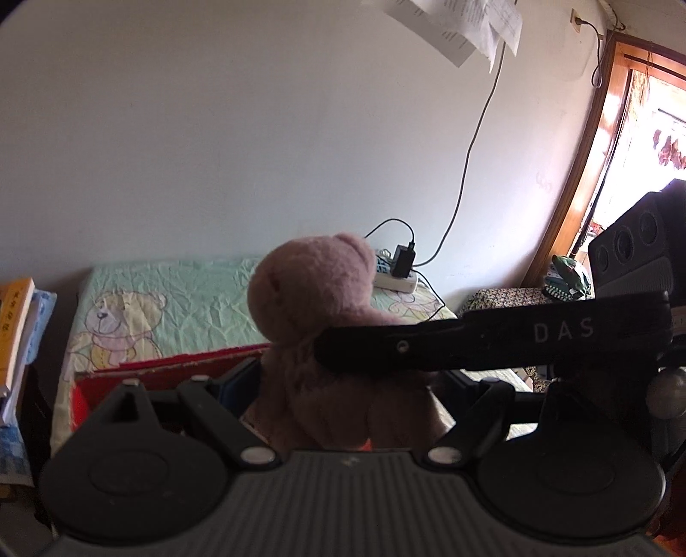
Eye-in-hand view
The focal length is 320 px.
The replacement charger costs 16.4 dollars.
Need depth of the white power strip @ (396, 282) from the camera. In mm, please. about 721 millimeters
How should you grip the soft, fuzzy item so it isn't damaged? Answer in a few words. gently, without squeezing hard
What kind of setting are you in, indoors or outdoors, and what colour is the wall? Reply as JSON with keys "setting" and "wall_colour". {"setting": "indoors", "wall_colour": "white"}
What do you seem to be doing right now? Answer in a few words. holding or moving a pink plush toy
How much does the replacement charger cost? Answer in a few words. 16.4 dollars
